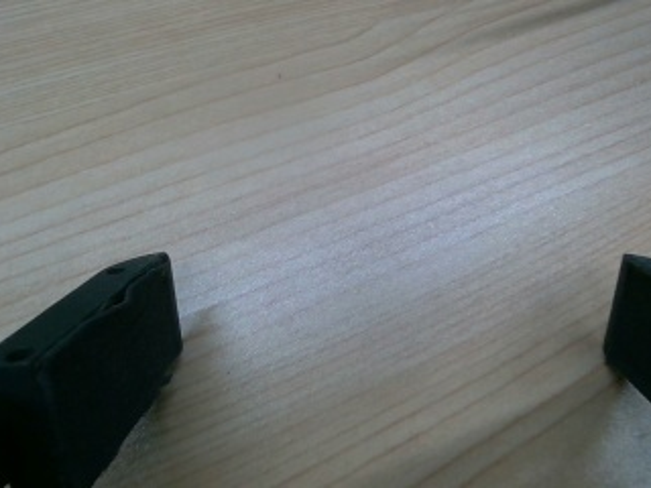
**Question:** Please report the distance between the lens and the point at [125, 253]. Report lengths in millimeters. Answer in a sentence.
**Answer:** It's about 109 millimeters away.

**Question:** Please report the distance between the lens and the point at [316, 411]. Report lengths in millimeters. Answer in a sentence.
**Answer:** It's about 91 millimeters away.

**Question:** Please report the distance between the lens and the point at [568, 340]. Report lengths in millimeters. Answer in a sentence.
**Answer:** It's about 95 millimeters away.

**Question:** Please report the distance between the lens and the point at [405, 261]. Report lengths in millimeters. Answer in a sentence.
**Answer:** It's about 105 millimeters away.

**Question:** Please report the distance between the lens and the point at [352, 143]. Report lengths in millimeters. Answer in a sentence.
**Answer:** It's about 122 millimeters away.

